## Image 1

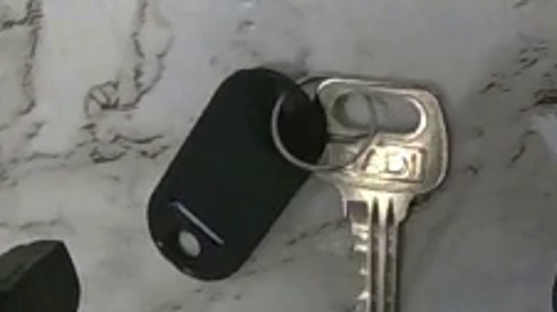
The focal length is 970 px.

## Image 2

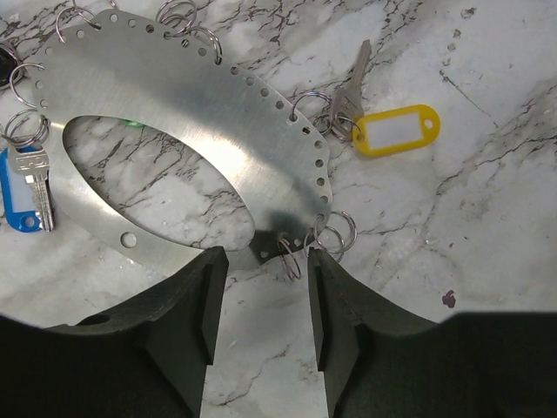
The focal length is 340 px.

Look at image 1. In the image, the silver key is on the right.
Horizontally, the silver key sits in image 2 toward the left.
